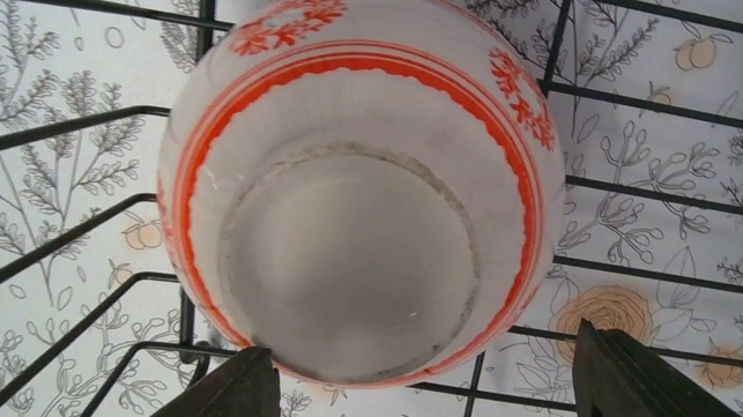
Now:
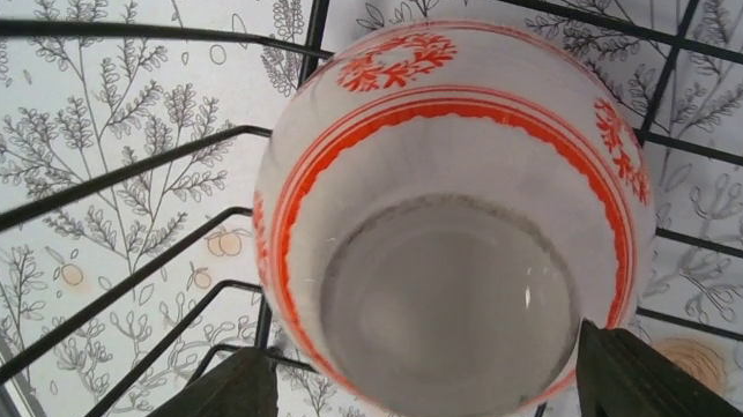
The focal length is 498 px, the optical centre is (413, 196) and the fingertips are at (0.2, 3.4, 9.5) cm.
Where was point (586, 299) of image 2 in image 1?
[492, 243]
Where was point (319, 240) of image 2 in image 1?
[217, 208]
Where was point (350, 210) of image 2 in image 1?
[244, 171]
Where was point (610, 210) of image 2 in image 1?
[511, 155]
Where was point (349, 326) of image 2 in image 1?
[252, 287]
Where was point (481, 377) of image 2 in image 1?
[391, 329]
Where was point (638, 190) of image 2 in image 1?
[539, 135]
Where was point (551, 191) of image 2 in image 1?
[446, 137]
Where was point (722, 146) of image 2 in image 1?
[624, 92]
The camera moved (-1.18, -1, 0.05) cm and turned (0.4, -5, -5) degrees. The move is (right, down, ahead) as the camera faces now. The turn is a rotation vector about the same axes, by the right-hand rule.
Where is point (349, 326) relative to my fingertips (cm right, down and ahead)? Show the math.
Match in image 1: (252, 287)
Lens distortion: small
With the camera's turn undone = (252, 287) rotated by (-0.4, 5, 5) degrees = (291, 276)
Parallax in x = 291 - 349 = -58 px
Pixels from centre = 291 - 413 = -122 px
Depth = (focal length × move right - pixels from centre × move ahead) / parallax = (498 × (-1.18) - (-122) × 0.05) / (-58) = (-587.64 - (-6.1)) / (-58) = -581.54 / (-58) = 10.0 cm
Right of the camera = (x - centre x) × depth / focal length = (349 - 413) × 10.0 / 498 = -1.3 cm
Down from the camera = (y - centre y) × depth / focal length = (326 - 196) × 10.0 / 498 = 2.6 cm
Offset = (right, down, depth) - fingertips = (-1.3, 2.6, 10.0) - (0.2, 3.4, 9.5) = (-1.5, -0.8, 0.5) cm
Is that point where the fingertips would close? maybe
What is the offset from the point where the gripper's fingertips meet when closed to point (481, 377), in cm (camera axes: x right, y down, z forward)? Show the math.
Match in image 1: (391, 329)
Lens distortion: small
With the camera's turn undone = (391, 329) rotated by (-0.4, 5, 5) degrees = (423, 332)
Parallax in x = 423 - 481 = -58 px
Pixels from centre = 423 - 413 = 10 px
Depth = (focal length × move right - pixels from centre × move ahead) / parallax = (498 × (-1.18) - 10 × 0.05) / (-58) = (-587.64 - 0.5) / (-58) = -588.14 / (-58) = 10.1 cm
Right of the camera = (x - centre x) × depth / focal length = (481 - 413) × 10.1 / 498 = 1.4 cm
Down from the camera = (y - centre y) × depth / focal length = (377 - 196) × 10.1 / 498 = 3.7 cm
Offset = (right, down, depth) - fingertips = (1.4, 3.7, 10.1) - (0.2, 3.4, 9.5) = (1.2, 0.3, 0.6) cm
Is that point where the fingertips would close? yes
